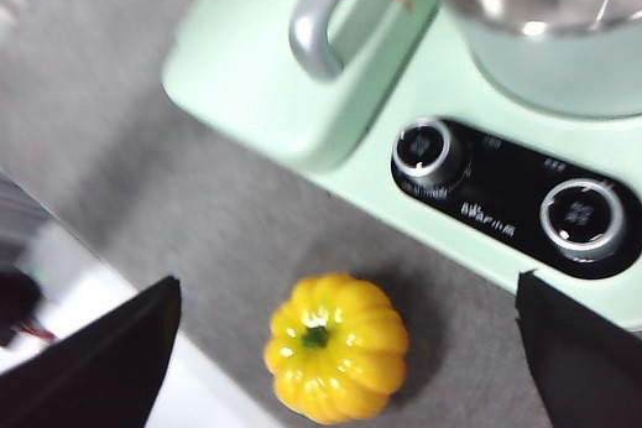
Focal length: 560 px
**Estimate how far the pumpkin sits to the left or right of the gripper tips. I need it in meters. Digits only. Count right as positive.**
-0.006

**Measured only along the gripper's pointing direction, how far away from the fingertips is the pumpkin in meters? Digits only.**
0.139

